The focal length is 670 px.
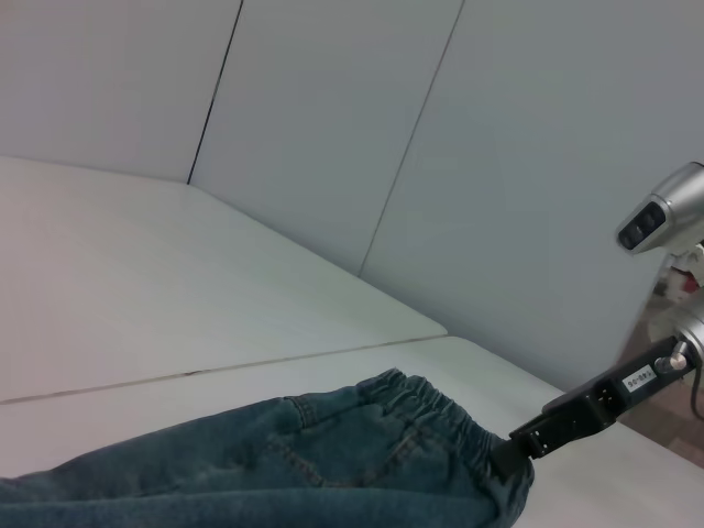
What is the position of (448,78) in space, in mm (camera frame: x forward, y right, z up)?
(971, 149, 272)

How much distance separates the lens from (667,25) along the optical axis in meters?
0.82

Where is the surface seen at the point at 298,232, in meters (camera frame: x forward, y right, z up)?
(1.111, -0.077, 0.057)

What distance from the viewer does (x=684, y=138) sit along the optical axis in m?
0.82

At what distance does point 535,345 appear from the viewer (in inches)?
36.18

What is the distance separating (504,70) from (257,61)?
1.403ft

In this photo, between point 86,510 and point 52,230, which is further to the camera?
point 52,230

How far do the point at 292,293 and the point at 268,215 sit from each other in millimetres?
354

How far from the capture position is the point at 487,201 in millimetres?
945

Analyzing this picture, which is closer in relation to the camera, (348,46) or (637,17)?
(637,17)

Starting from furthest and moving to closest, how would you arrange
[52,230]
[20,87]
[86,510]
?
1. [20,87]
2. [52,230]
3. [86,510]

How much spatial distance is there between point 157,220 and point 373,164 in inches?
13.33

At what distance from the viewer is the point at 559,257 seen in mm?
897

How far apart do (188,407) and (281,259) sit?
491 millimetres

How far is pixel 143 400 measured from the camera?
0.46 meters

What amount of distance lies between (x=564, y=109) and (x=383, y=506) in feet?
2.11

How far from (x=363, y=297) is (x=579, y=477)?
387 millimetres

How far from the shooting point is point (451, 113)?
97.0 cm

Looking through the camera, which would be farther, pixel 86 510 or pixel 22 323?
pixel 22 323

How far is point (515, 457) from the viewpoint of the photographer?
0.52 m

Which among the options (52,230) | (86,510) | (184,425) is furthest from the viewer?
(52,230)

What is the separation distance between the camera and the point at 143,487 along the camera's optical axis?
1.205 feet

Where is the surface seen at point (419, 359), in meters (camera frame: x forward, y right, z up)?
(0.753, 0.084, -0.104)
